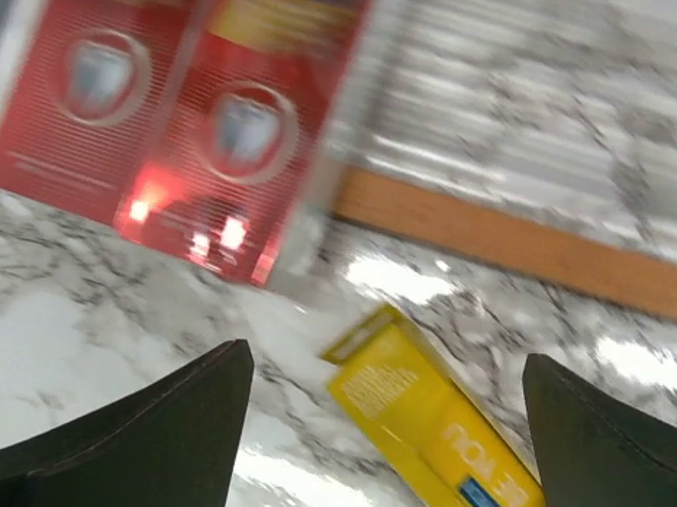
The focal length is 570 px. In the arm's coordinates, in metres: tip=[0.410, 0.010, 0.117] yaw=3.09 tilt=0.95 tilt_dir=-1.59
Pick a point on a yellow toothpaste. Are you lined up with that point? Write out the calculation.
Yellow toothpaste: at (393, 384)
Where the gripper would land if lowered straight down: (396, 358)
Error right in the picture ≈ -0.001 m
Error up in the picture ≈ -0.010 m
Picture right, in the arm's axes = (cos(yaw), sin(yaw)) = (cos(3.09), sin(3.09)) = (-0.999, 0.052)
Picture up, in the arm's axes = (-sin(yaw), cos(yaw)) = (-0.052, -0.999)
Move = error right × picture right + error up × picture up = -0.001 × (-0.999, 0.052) + (-0.010) × (-0.052, -0.999) = (0.002, 0.010) m
Goal = tip + move = (0.410, 0.010) + (0.002, 0.010) = (0.412, 0.020) m
Distance to move = √(0.002² + 0.010²) = 0.010 m
Lined up (within 0.02 m)? 0.010 < 0.02, so yes
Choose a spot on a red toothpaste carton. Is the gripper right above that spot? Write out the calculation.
Red toothpaste carton: at (74, 131)
Where the gripper would land if lowered straight down: (396, 358)
Error right in the picture ≈ -0.109 m
Error up in the picture ≈ 0.078 m
Picture right, in the arm's axes = (cos(yaw), sin(yaw)) = (cos(3.09), sin(3.09)) = (-0.999, 0.052)
Picture up, in the arm's axes = (-sin(yaw), cos(yaw)) = (-0.052, -0.999)
Move = error right × picture right + error up × picture up = -0.109 × (-0.999, 0.052) + 0.078 × (-0.052, -0.999) = (0.105, -0.084) m
Goal = tip + move = (0.410, 0.010) + (0.105, -0.084) = (0.515, -0.074) m
Distance to move = √(0.105² + (-0.084)²) = 0.134 m
Lined up (within 0.02 m)? 0.134 ≥ 0.02, so no
